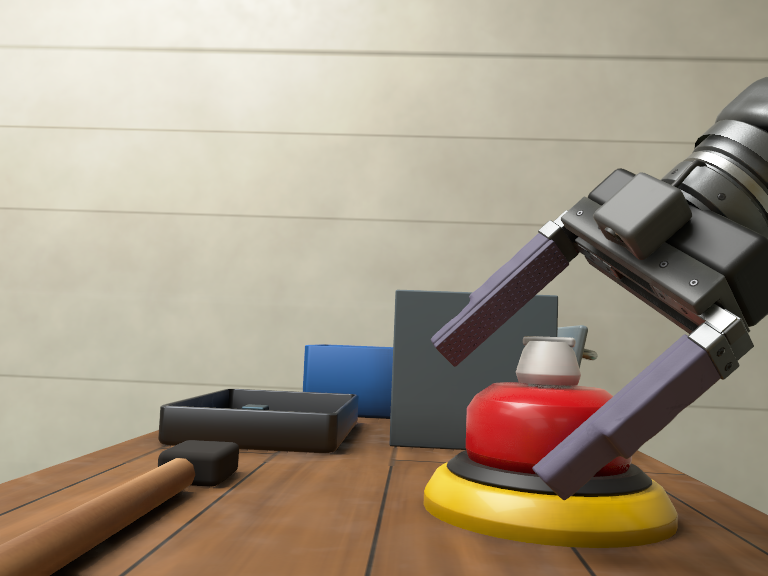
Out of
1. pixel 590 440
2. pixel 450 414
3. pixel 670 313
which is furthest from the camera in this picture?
pixel 450 414

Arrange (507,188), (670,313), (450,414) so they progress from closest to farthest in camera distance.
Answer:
(670,313), (450,414), (507,188)

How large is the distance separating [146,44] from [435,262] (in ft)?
2.89

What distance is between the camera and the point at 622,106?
5.162ft

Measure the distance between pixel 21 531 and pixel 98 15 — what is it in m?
1.63

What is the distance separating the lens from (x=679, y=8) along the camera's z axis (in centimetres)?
158.5

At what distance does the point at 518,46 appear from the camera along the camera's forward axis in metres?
1.60

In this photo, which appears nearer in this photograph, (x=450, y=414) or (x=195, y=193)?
(x=450, y=414)

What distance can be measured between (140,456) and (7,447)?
127.2 centimetres

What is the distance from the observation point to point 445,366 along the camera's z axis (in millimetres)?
646

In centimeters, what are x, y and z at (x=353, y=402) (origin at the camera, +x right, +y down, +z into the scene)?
(-3.3, 12.4, 73.5)

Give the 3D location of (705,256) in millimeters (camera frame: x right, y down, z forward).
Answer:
(156, -15, 328)

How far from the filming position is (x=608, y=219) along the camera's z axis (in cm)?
35.2

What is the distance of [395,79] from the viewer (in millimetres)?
1606

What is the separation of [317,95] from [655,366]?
1.41m

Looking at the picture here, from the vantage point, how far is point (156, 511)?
37.9cm

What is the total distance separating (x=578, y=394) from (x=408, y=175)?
1.24 meters

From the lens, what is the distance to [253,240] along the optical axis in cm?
159.3

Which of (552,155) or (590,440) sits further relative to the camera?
(552,155)

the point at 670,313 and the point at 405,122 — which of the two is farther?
the point at 405,122

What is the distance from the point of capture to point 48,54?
165.6 centimetres

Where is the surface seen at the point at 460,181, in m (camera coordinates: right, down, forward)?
(0.179, -0.249, 1.579)

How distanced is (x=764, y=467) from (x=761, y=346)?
266mm
